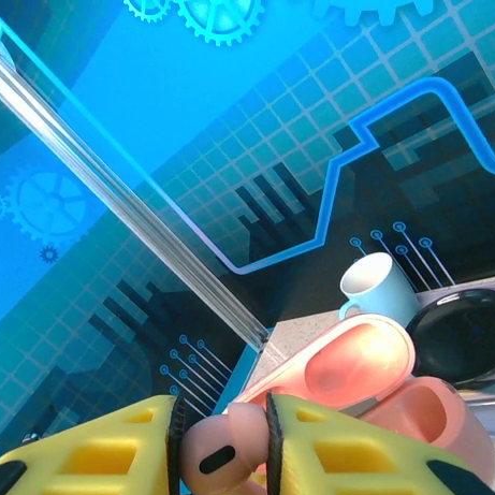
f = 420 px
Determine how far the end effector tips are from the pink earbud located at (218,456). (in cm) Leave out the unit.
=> 1.1
